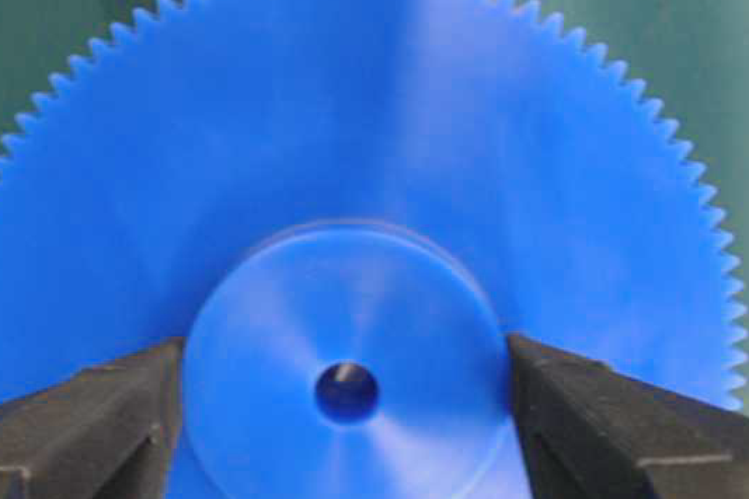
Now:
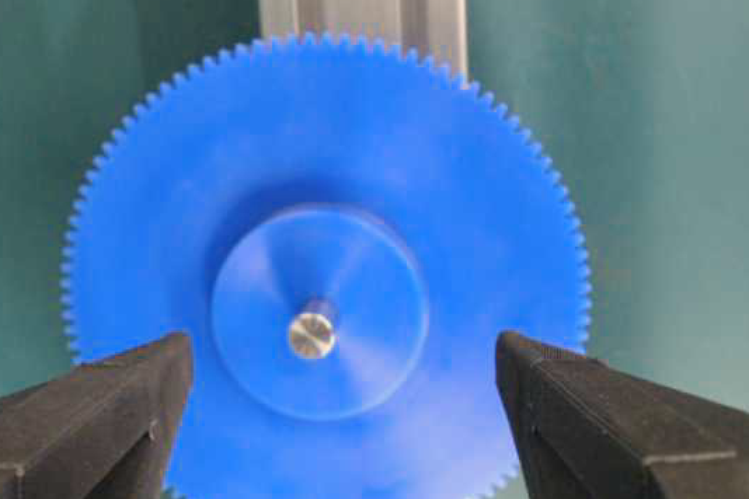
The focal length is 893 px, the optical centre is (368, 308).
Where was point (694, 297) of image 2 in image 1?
out of view
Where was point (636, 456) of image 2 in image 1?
on the gripper
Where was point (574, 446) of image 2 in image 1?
on the gripper
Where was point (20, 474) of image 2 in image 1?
on the gripper
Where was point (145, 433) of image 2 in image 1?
on the gripper
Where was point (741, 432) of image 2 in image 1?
on the gripper
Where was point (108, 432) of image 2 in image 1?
on the gripper
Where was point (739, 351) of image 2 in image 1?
out of view
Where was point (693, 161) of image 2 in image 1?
out of view
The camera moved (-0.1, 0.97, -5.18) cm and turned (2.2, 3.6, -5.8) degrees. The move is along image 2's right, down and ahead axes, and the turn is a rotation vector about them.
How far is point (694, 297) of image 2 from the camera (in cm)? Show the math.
Match in image 1: out of view, so can't triangulate
Estimated depth ≈ 32.1 cm
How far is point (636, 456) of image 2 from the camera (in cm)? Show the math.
Match in image 1: it moves with the camera, so can't triangulate
Estimated depth ≈ 10.0 cm
